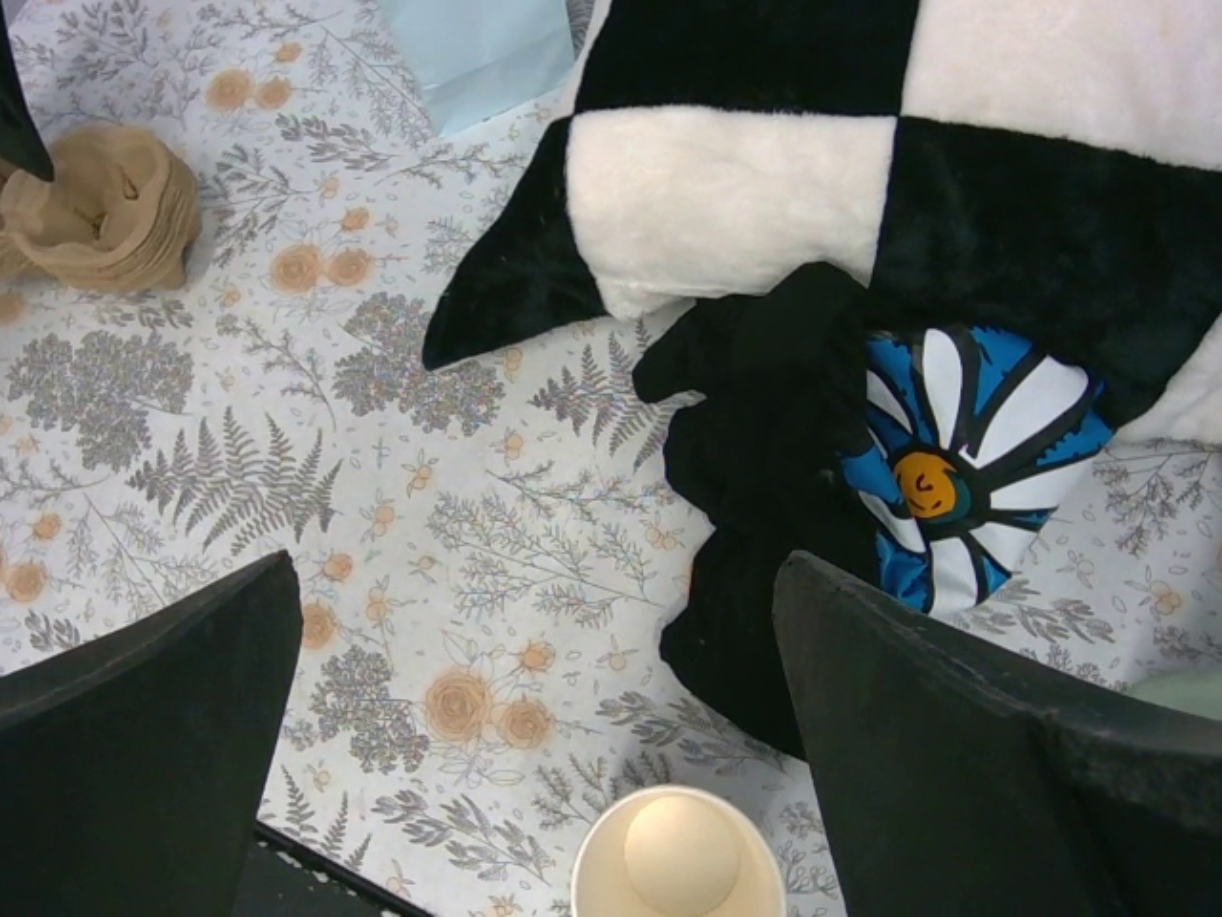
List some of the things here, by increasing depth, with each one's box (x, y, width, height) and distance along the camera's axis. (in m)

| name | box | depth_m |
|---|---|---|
| blue flower print cloth | [842, 329, 269, 284] | 0.393 |
| black cloth | [634, 264, 244, 493] | 0.407 |
| light blue napkin | [382, 0, 193, 138] | 0.544 |
| brown paper coffee filter | [2, 128, 197, 164] | 0.580 |

